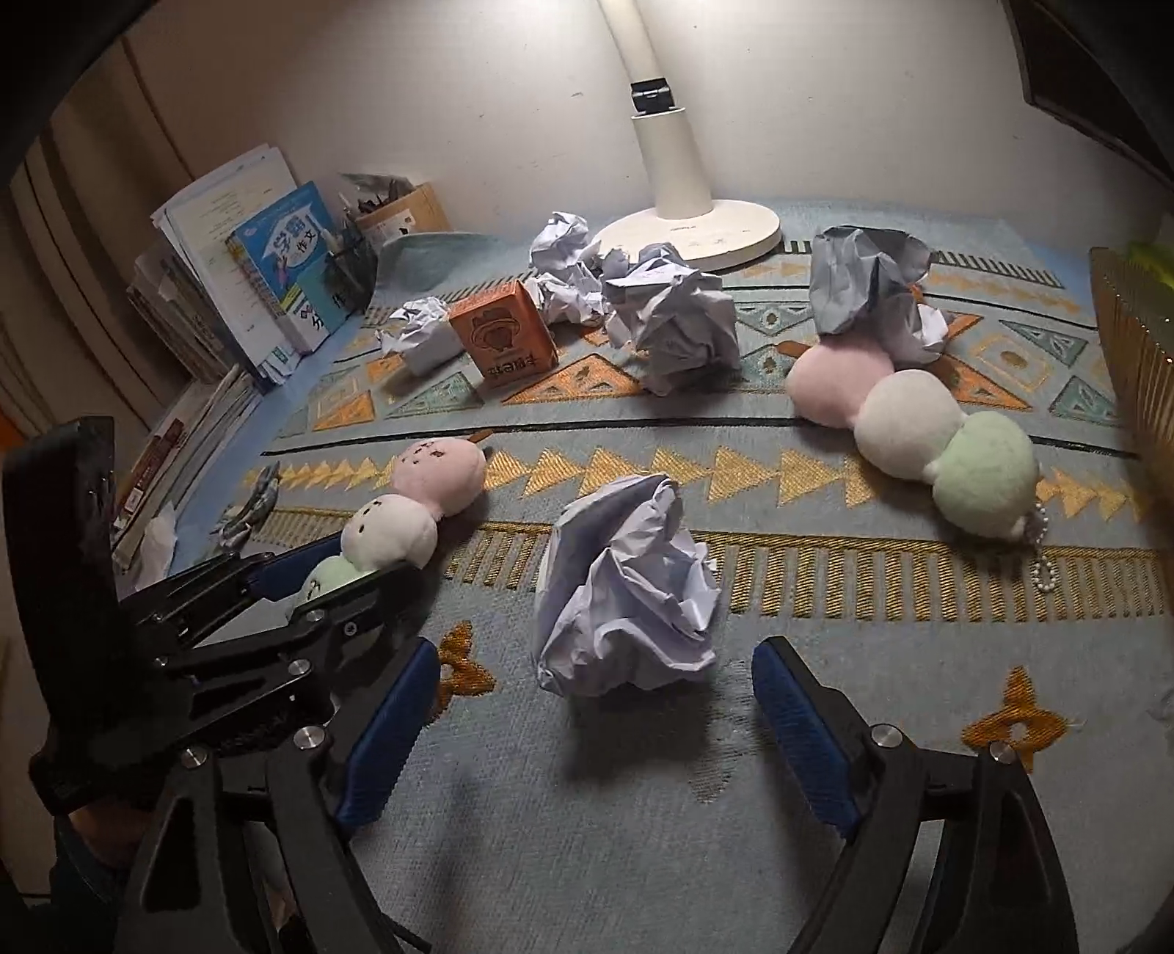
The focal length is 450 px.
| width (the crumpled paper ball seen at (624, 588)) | 44 mm |
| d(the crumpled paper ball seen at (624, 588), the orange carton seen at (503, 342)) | 180 mm |
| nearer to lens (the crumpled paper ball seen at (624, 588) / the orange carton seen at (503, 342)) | the crumpled paper ball |
